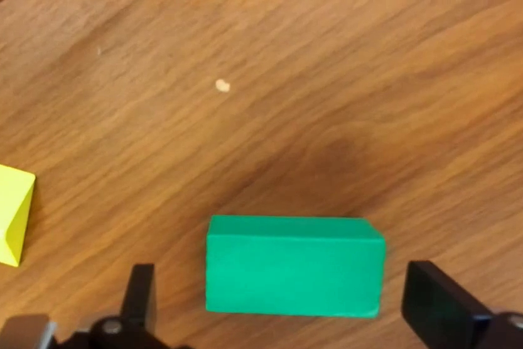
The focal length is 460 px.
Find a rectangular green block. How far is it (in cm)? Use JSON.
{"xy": [295, 266], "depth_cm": 15.7}
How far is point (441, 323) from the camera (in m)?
0.138
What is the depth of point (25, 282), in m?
0.204
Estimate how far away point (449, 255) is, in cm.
18.8
